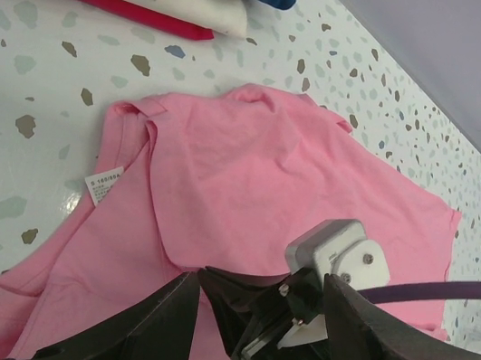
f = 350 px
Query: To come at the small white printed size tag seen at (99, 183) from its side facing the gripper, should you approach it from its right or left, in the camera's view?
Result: Right
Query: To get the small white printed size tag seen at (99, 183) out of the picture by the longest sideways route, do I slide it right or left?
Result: Right
